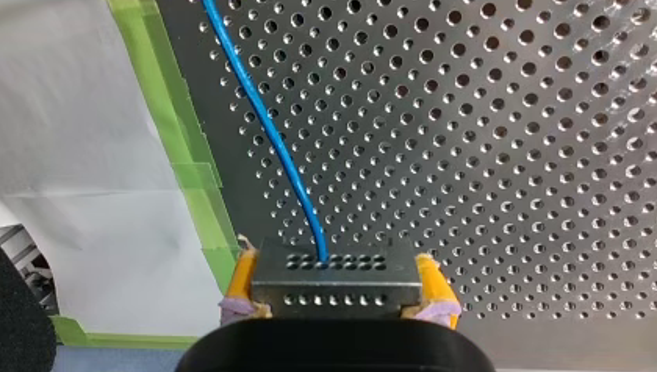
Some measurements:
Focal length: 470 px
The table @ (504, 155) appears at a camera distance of 33 cm.
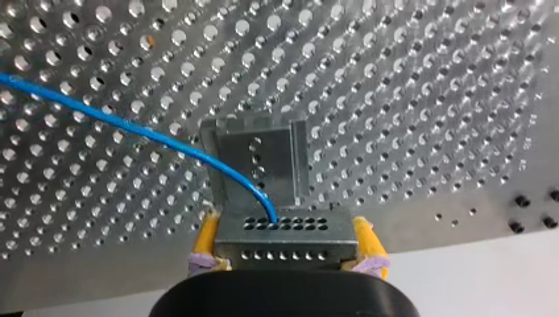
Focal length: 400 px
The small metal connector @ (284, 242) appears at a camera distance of 12 cm.
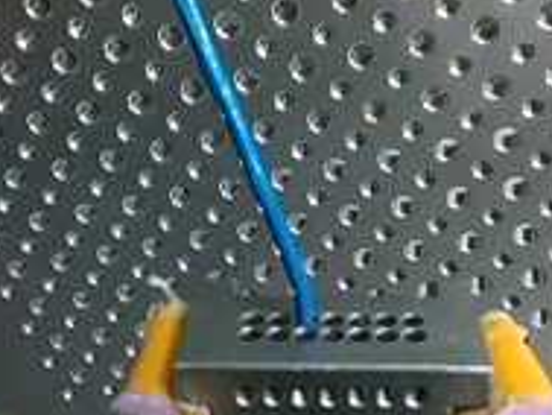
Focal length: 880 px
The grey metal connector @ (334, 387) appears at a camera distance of 11 cm.
